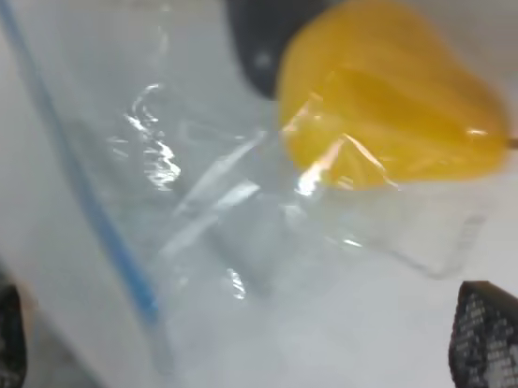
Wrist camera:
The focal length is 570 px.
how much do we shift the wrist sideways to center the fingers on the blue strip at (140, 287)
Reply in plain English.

For the blue strip: 47 millimeters left.

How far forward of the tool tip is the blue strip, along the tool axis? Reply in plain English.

207 millimeters forward.

